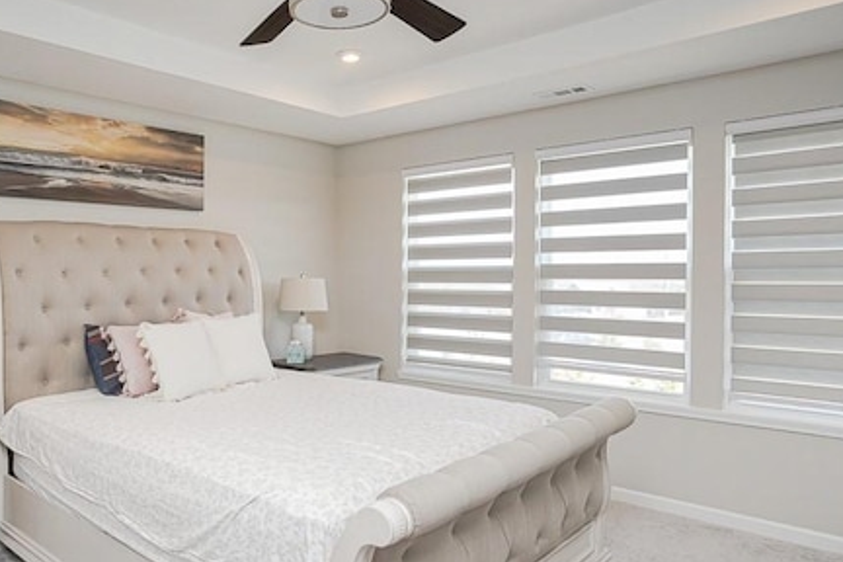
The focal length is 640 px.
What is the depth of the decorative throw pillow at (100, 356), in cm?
325.7
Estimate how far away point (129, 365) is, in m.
3.209
